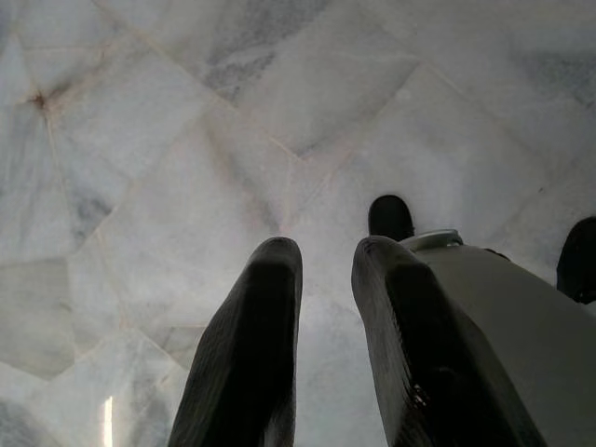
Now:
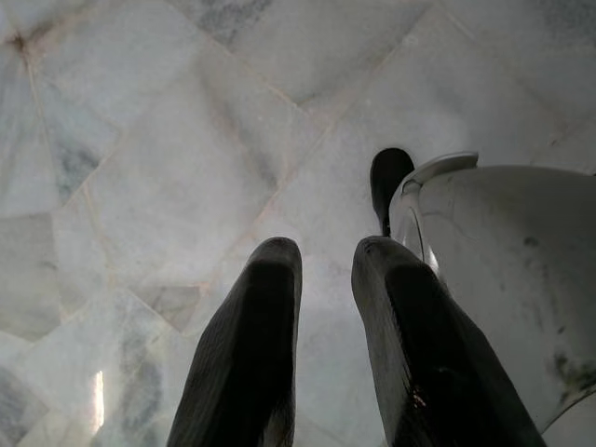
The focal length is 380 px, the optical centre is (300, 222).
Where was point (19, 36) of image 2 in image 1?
[40, 95]
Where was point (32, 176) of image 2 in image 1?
[49, 222]
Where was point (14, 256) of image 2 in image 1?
[31, 298]
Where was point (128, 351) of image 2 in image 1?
[138, 390]
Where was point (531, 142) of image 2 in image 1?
[520, 189]
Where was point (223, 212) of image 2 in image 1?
[229, 256]
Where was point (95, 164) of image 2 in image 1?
[108, 211]
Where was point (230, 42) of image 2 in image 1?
[233, 98]
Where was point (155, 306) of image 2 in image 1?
[164, 346]
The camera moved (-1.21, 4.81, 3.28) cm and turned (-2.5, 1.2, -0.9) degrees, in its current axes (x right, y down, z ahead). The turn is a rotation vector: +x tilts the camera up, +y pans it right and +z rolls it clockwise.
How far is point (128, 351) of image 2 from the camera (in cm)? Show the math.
In image 1: (138, 390)
Lens distortion: small
With the camera's turn undone = (138, 390) rotated by (2.5, -1.2, 0.9) degrees = (129, 369)
Shift in y = 369 - 351 = 18 px
Pixels from centre = 369 - 222 = 147 px
Depth = (focal length * move down - pixels from centre * move ahead) / shift = (380 * 4.81 - 147 * 3.28) / 18 = (1827.8 - 482.16) / 18 = 1345.64 / 18 = 74.8 cm
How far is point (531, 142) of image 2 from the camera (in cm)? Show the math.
In image 1: (520, 189)
Lens distortion: small
With the camera's turn undone = (520, 189) rotated by (2.5, -1.2, 0.9) degrees = (511, 176)
Shift in y = 176 - 142 = 34 px
Pixels from centre = 176 - 222 = -46 px
Depth = (focal length * move down - pixels from centre * move ahead) / shift = (380 * 4.81 - (-46) * 3.28) / 34 = (1827.8 - (-150.88)) / 34 = 1978.68 / 34 = 58.2 cm
